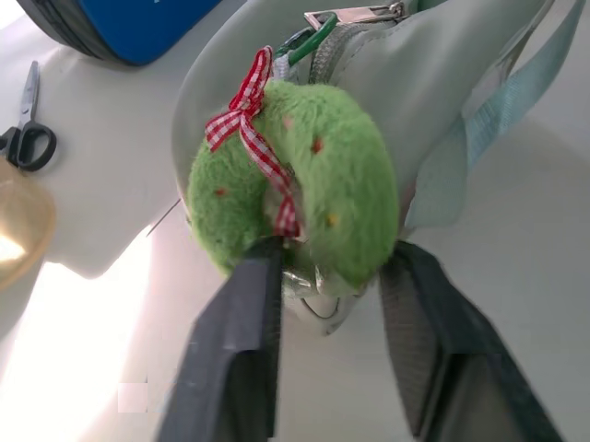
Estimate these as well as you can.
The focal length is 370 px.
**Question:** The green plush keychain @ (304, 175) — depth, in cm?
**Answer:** Roughly 8.2 centimetres

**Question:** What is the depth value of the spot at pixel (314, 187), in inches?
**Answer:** Roughly 3.1 inches

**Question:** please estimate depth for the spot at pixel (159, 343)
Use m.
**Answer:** Roughly 0.224 metres

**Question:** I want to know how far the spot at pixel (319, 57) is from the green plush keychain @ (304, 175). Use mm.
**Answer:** Roughly 45 millimetres

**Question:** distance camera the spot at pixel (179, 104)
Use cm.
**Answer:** Roughly 14.4 centimetres

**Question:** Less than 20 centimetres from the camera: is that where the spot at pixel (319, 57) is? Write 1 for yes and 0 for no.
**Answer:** 1

